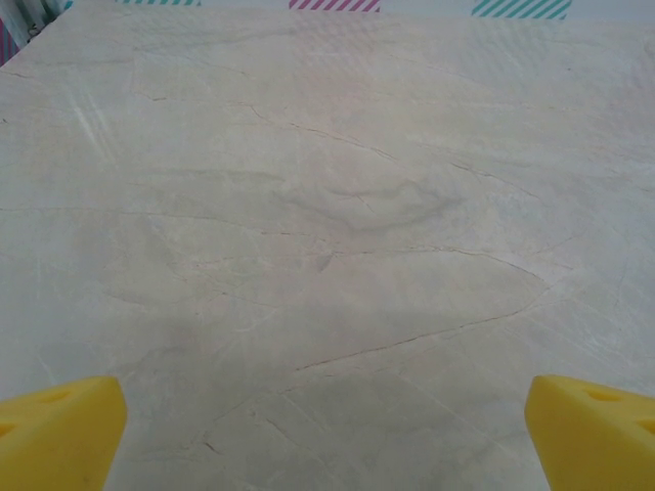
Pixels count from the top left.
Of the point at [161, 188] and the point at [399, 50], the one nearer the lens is the point at [161, 188].
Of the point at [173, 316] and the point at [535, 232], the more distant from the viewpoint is the point at [535, 232].
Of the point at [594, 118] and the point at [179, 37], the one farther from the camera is the point at [179, 37].
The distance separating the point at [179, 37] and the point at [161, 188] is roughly 185 mm.
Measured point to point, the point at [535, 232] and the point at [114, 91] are 284 mm apart.
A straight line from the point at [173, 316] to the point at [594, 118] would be 284 mm long.
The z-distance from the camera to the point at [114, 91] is 280 mm.
